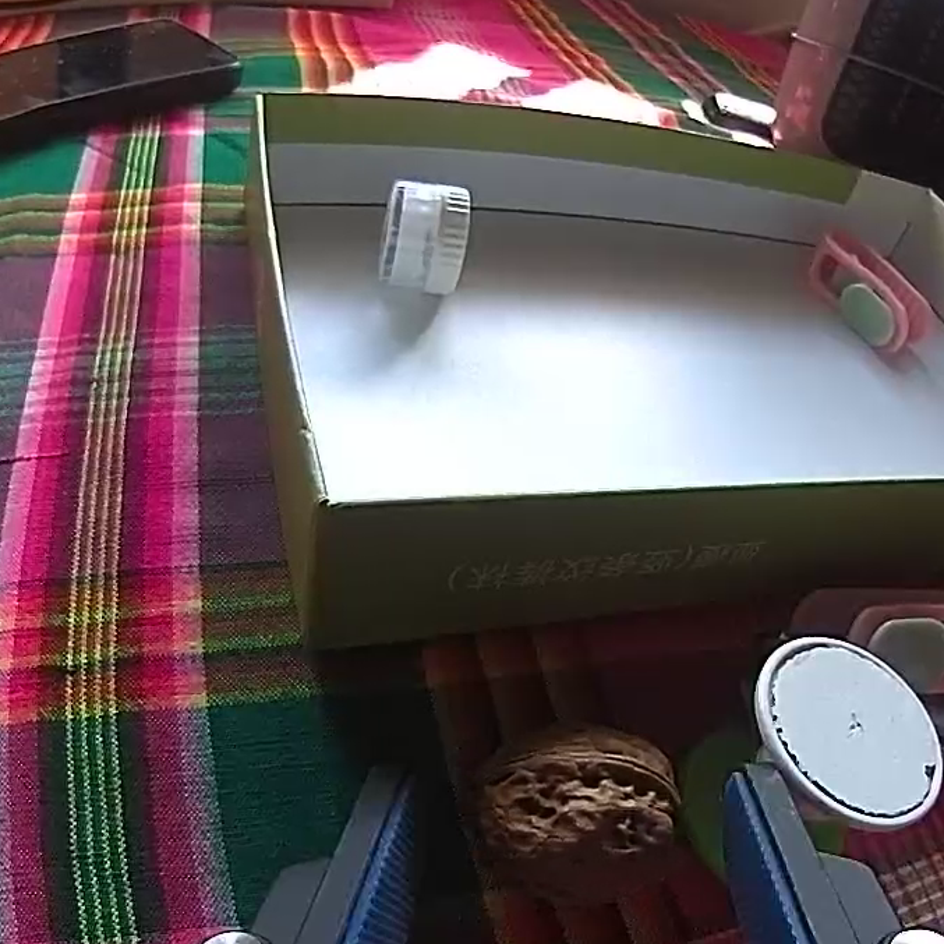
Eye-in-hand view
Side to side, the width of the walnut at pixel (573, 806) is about 2.8 cm.
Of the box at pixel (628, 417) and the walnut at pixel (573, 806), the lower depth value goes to the walnut.
